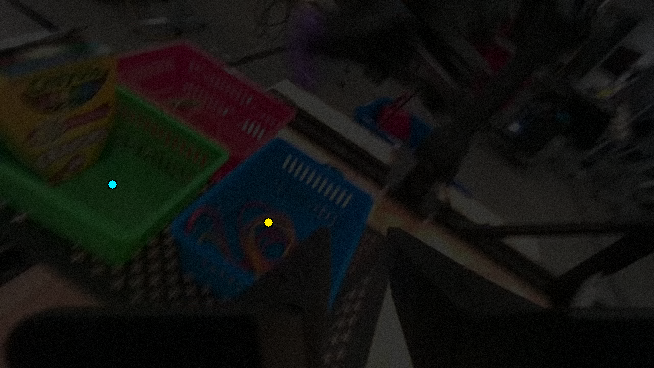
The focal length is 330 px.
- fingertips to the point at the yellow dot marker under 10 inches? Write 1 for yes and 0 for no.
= 1
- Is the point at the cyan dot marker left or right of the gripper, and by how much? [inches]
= left 7.3
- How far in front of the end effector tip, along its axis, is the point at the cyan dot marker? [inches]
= 6.1
